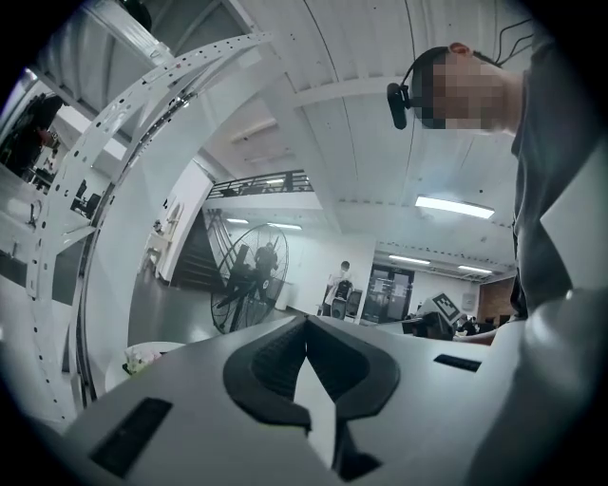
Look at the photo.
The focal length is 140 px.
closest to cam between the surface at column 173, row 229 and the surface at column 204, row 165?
surface at column 173, row 229
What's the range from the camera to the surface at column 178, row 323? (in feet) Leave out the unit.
5.3
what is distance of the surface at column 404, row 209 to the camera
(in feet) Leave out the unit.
7.5
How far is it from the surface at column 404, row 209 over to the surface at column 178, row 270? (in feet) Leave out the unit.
14.0
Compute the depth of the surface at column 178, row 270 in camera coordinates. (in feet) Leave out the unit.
6.8
